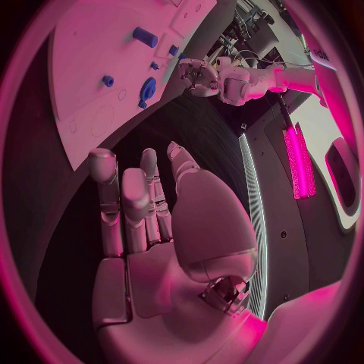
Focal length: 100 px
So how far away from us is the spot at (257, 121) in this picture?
2.121 meters.
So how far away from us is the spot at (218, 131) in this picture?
1.803 meters.
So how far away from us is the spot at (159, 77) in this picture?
0.254 meters.
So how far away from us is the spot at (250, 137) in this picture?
2.118 meters.
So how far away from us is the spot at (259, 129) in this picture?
1.940 meters.
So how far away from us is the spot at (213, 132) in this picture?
1.632 meters.
